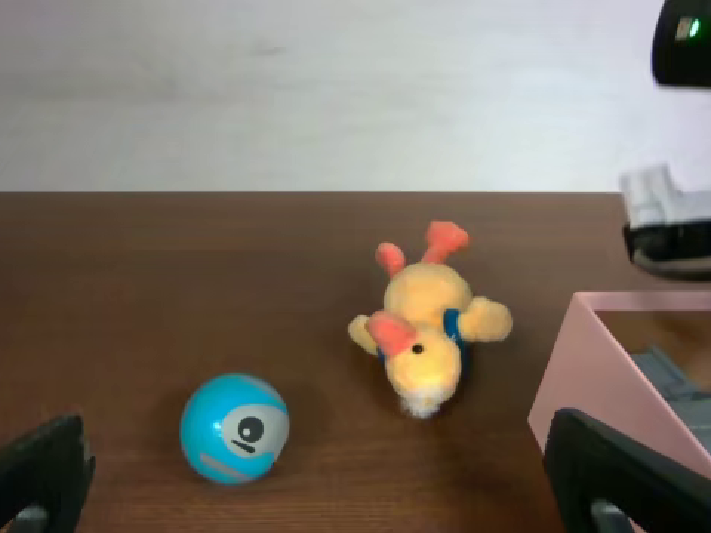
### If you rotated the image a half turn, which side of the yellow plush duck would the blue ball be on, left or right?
right

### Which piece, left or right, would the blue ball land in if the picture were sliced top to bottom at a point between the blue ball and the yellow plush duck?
left

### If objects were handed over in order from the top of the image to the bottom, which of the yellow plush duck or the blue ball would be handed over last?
the blue ball

